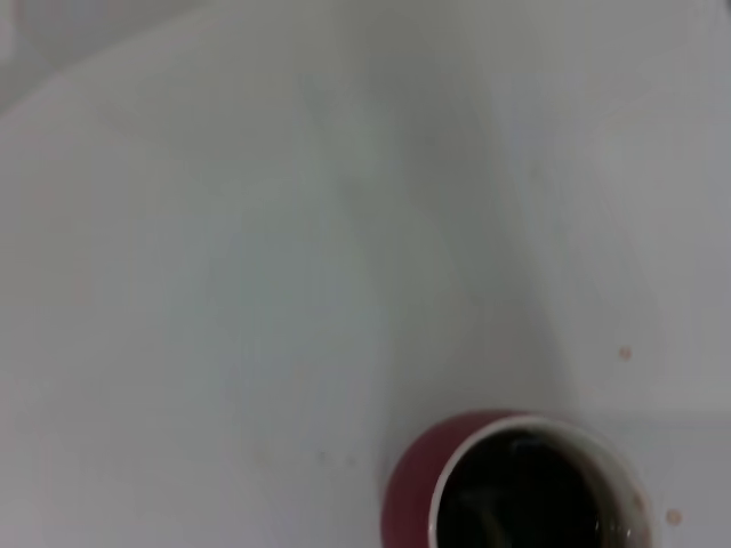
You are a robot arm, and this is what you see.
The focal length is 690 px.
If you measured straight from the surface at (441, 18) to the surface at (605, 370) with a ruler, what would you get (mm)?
About 204 millimetres
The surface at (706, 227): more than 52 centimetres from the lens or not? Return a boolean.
False
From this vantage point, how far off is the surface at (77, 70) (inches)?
About 13.5 inches
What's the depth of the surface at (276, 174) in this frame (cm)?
About 34.1 centimetres
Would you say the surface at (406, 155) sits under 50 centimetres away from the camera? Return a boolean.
True
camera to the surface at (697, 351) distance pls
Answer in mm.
About 343 millimetres
